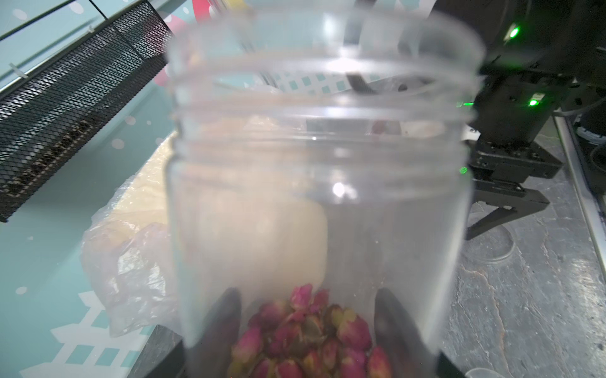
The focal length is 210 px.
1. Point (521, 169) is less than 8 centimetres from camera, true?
No
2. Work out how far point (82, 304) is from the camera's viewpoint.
Depth: 42.7 centimetres.
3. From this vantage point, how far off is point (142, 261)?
About 15.3 centimetres from the camera.
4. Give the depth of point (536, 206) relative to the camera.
18.9 centimetres or so.
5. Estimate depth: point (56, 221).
Estimated at 40.2 centimetres.
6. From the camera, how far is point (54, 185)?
Roughly 40.1 centimetres.
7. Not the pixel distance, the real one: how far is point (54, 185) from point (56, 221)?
It's about 6.5 centimetres.
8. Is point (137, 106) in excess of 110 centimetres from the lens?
No
